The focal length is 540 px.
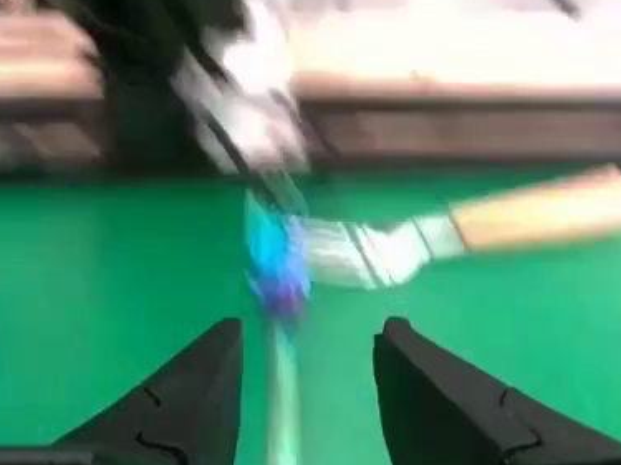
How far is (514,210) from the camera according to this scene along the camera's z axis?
1.069 feet

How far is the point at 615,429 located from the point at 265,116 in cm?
23.7

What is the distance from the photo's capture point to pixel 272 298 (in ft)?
0.857

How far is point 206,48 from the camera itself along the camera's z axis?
247mm

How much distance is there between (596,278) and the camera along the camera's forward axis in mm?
310

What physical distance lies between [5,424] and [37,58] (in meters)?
0.263

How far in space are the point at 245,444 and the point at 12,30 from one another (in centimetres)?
35.4

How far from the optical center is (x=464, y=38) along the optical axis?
0.447 m

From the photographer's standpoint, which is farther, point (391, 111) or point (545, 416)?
point (391, 111)

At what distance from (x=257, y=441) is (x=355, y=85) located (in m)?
0.254

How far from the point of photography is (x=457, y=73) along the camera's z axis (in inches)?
15.97

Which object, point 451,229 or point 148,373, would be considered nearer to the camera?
point 148,373

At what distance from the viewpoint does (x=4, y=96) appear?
0.331m

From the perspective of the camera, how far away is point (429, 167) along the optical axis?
0.341 metres

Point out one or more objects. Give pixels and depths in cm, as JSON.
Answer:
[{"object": "blue fork", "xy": [275, 273], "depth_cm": 26.5}]

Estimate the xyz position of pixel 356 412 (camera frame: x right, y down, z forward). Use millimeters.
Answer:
(20, 80, 237)

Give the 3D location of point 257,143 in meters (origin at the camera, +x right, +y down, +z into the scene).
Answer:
(-0.031, -0.051, 0.308)

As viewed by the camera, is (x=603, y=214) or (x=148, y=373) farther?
(x=603, y=214)
